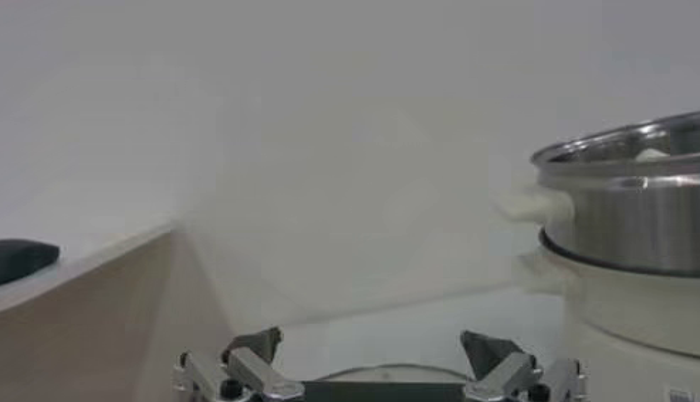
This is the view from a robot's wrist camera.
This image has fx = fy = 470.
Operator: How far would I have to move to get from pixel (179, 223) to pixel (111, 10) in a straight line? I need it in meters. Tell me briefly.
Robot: About 0.325 m apart.
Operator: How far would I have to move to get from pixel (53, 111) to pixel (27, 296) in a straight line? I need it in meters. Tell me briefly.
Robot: About 0.392 m apart.
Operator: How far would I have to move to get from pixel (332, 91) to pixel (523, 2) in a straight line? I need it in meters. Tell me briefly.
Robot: About 0.283 m apart.
